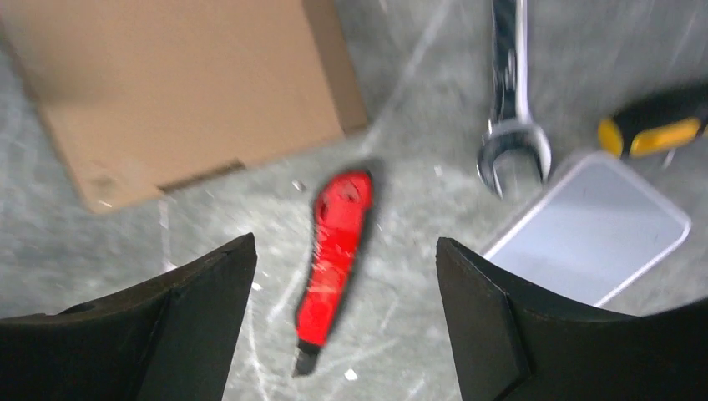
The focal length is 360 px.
Would shoving the box @ (185,89) leftward bring it closer to the middle of the picture?
No
If the robot grabbed at the view's centre and missed the box @ (185,89), which way should the next attempt move, right or left?
Left
